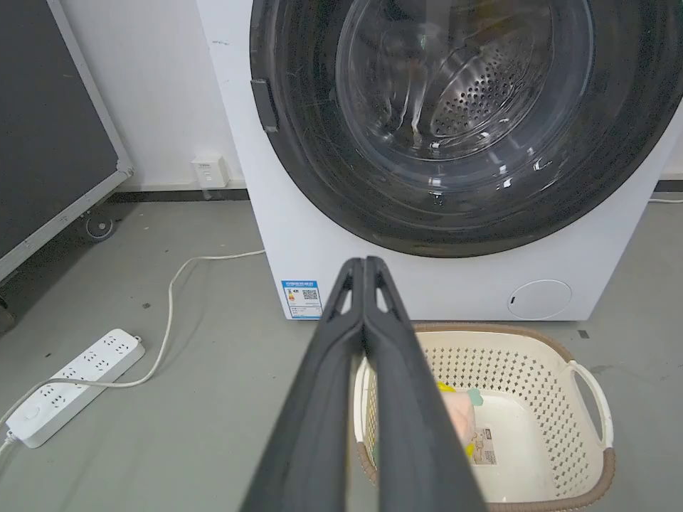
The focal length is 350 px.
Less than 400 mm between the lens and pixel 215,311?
No
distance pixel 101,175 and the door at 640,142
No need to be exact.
1267 mm
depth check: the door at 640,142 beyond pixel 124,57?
No
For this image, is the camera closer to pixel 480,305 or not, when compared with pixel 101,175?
Yes
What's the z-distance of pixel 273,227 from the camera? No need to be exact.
590 mm
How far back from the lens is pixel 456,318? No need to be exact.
678 mm
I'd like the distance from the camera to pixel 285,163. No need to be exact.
477 mm
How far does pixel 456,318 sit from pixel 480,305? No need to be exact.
56 mm
